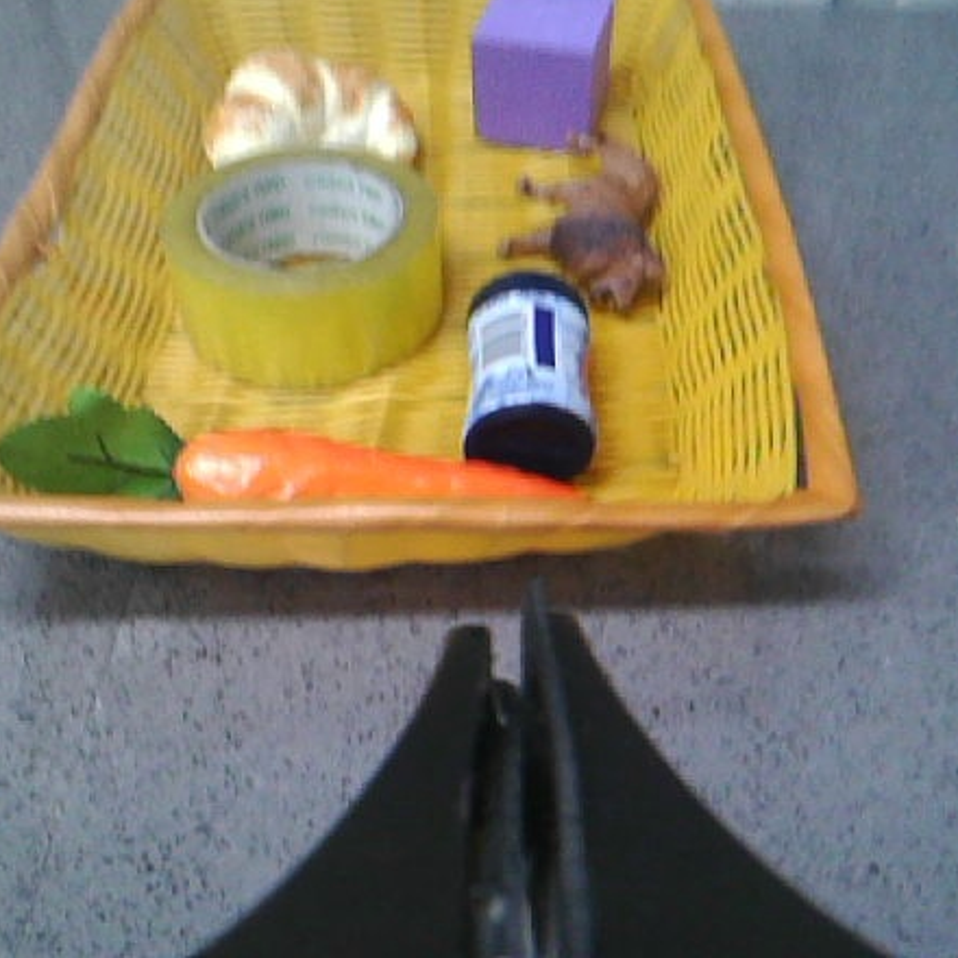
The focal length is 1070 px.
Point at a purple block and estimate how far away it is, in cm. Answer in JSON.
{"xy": [543, 31], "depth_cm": 50.9}
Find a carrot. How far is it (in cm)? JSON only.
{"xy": [258, 462], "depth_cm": 34.9}
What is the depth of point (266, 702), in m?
0.337
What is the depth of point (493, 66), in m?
0.517
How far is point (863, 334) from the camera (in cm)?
46.8
